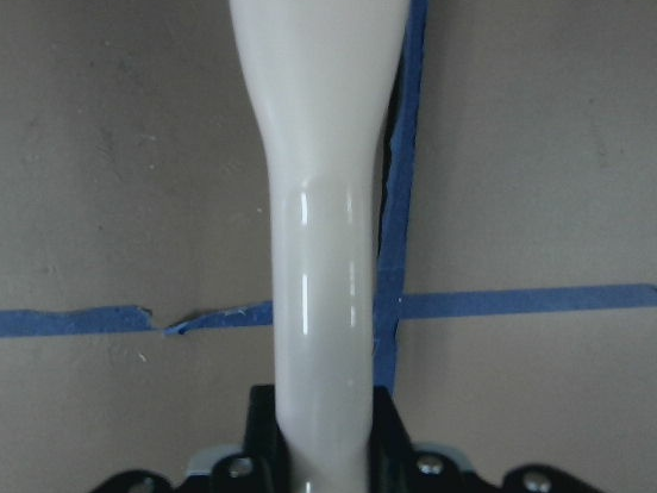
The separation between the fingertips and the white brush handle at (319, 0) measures 0.11 m.
